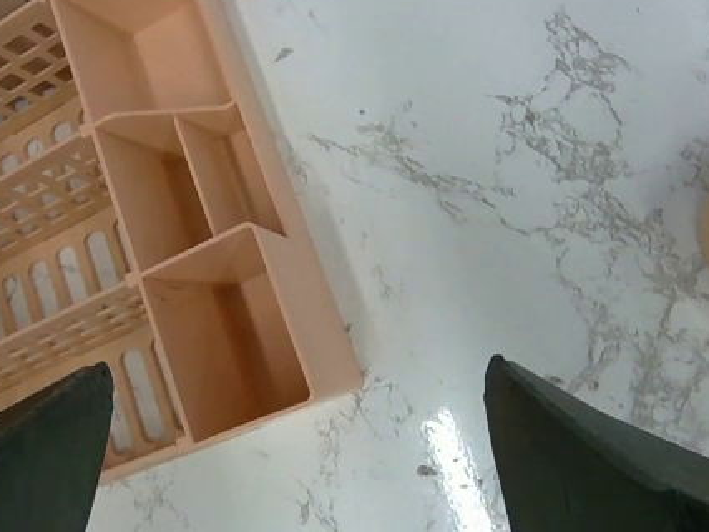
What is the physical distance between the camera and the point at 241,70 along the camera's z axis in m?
0.38

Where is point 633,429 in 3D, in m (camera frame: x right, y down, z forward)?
(0.044, 0.026, 0.104)

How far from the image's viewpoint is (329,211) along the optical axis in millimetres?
372

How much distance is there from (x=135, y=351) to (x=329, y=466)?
13.9cm

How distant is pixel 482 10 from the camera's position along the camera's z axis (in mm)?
362

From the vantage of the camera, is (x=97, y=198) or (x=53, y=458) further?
(x=97, y=198)

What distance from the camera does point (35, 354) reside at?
0.36 m

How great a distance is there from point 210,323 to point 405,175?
13.4 centimetres

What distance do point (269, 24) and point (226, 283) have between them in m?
0.16

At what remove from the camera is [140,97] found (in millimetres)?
372

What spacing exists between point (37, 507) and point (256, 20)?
35.0cm

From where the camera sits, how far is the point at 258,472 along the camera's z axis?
1.199ft

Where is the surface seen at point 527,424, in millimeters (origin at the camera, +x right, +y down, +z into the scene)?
(32, 30, 123)

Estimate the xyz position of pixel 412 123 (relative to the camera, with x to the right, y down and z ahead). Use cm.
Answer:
(3.1, -7.8, 36.5)

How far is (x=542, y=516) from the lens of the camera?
0.12 metres

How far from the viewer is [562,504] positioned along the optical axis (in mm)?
106

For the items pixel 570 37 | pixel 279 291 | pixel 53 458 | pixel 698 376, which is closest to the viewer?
pixel 53 458

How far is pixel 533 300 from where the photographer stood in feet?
1.11

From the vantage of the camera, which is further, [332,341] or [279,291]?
[332,341]

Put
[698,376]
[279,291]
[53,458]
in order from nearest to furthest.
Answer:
[53,458] → [279,291] → [698,376]

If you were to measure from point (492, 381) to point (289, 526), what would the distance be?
251 millimetres

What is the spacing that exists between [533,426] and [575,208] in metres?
0.24

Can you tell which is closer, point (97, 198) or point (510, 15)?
point (510, 15)
